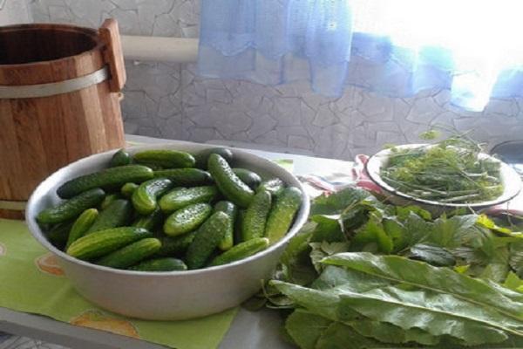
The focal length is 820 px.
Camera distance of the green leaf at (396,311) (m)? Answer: 1.012 meters
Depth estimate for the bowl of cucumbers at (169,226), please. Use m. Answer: 1.104 meters
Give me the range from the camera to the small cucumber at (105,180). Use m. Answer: 1.198 meters
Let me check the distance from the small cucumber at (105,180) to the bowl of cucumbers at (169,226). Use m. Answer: 0.153 meters
